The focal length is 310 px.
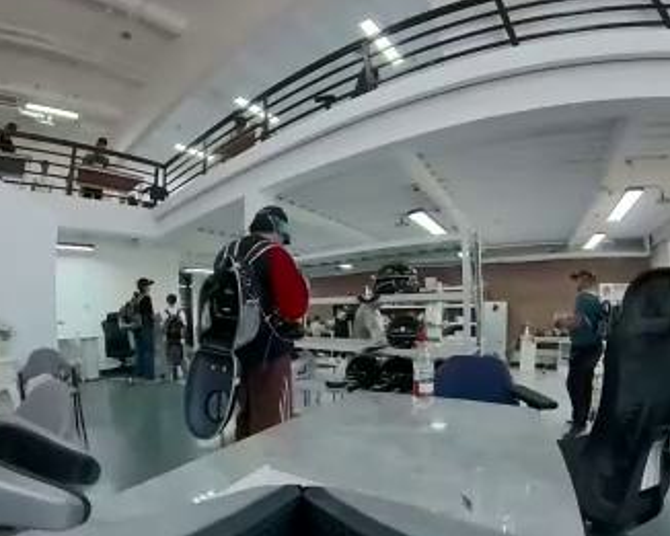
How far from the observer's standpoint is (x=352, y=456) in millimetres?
562

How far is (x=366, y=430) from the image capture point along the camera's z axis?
71.4cm

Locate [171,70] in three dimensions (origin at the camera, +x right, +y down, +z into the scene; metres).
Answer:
(-2.757, -3.623, 4.828)

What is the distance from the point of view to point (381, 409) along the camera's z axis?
879 mm

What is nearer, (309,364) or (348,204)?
(309,364)

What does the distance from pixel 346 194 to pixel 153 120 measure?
156.63 inches

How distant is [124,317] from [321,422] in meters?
4.801

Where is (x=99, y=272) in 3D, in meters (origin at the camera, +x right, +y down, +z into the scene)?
(-3.905, -0.088, 4.424)

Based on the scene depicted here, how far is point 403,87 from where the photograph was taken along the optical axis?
91.02 inches

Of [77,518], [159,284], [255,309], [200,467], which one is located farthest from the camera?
[159,284]

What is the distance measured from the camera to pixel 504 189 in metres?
3.703

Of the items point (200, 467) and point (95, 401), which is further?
point (95, 401)

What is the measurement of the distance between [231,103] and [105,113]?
288.3 centimetres

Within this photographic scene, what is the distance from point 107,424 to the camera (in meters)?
2.406

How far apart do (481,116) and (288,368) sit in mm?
2090

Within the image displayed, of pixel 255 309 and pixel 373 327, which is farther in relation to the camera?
pixel 373 327

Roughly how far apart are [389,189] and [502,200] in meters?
1.552

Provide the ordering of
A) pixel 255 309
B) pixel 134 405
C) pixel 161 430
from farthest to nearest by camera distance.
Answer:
1. pixel 134 405
2. pixel 161 430
3. pixel 255 309

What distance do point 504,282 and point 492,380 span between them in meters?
4.885

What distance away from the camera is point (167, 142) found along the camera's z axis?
5.656 metres

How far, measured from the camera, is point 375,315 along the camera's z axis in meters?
3.107

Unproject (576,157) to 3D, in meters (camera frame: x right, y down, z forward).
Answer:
(2.393, -1.200, 2.737)

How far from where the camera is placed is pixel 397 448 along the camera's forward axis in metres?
0.600
